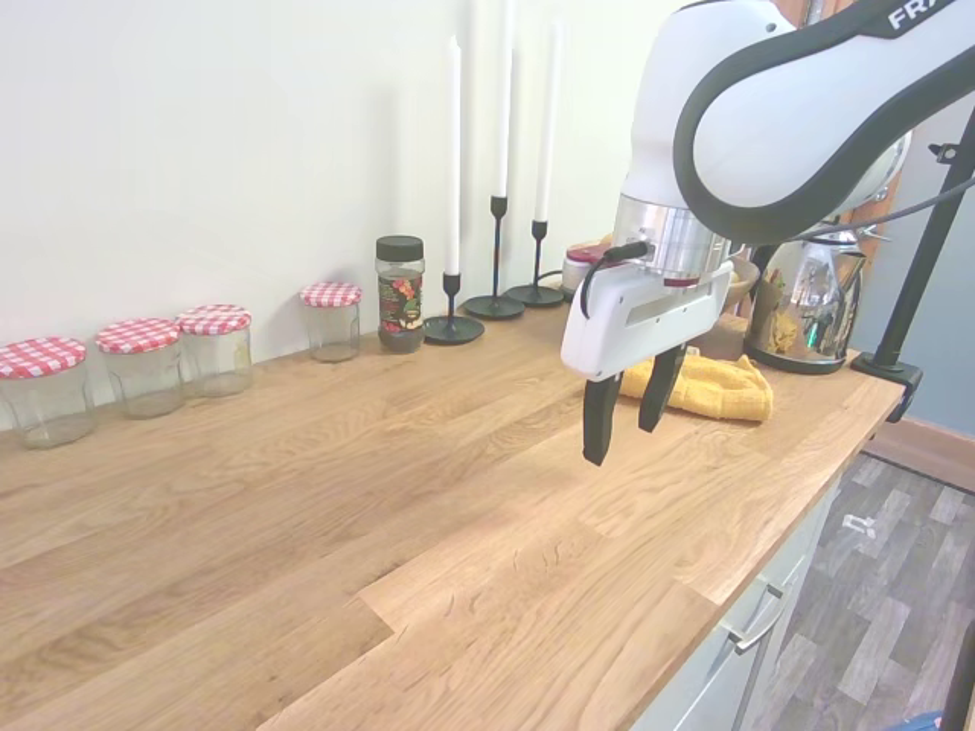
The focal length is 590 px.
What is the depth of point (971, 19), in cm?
24.9
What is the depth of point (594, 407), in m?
0.49
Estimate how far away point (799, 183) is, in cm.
29.4
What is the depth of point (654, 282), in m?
0.45
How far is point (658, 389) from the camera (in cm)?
55.9
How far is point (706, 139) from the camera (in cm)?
31.3
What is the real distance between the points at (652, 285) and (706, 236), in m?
0.05
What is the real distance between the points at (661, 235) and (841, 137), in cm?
15.7
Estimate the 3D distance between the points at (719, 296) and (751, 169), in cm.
25.5
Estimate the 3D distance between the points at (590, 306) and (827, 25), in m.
0.21
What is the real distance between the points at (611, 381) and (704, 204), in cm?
17.4
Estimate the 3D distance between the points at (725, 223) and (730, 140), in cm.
4.6
